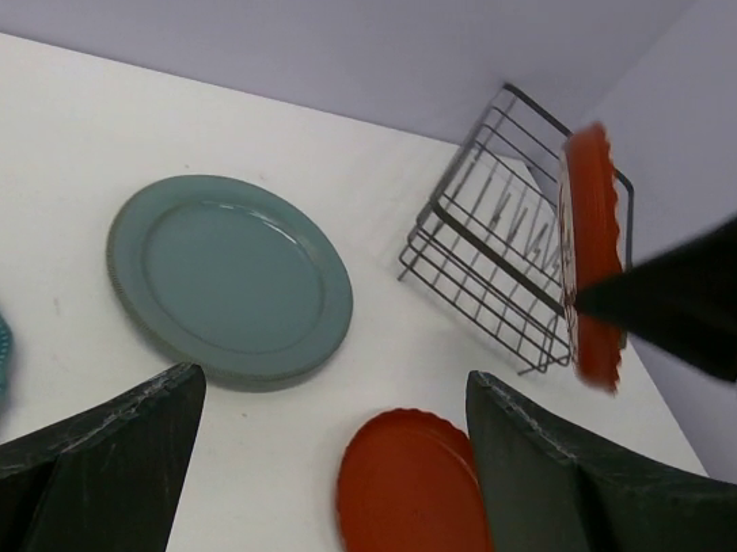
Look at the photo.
Q: Answer farther or closer: relative to the camera, which way must the red-orange plate near (587, 190) move to reach the pale grey-green plate near (234, 281)?
A: Farther.
Q: Reply with right or left: which side of the red-orange plate near (587, 190) is the pale grey-green plate near (234, 281) on in the image?
A: Left.
Q: Would you say the pale grey-green plate near (234, 281) is closer to the viewer than the dish rack near (486, 187), or farther from the viewer?
A: Closer.
Q: Can you tell me if the pale grey-green plate near (234, 281) is right or left of the dish rack near (486, 187) in this shot?
A: Left.
Q: Assuming the dish rack near (486, 187) stays put, should the pale grey-green plate near (234, 281) be carried down or up in the picture to reach it?
A: Up.
Q: Does the pale grey-green plate near (234, 281) measure more than 0.3 meters in width? Return a boolean.
A: False
Q: To get the pale grey-green plate near (234, 281) to the red-orange plate near (587, 190), which way does it have to go in the frame: down or up?
A: Up.
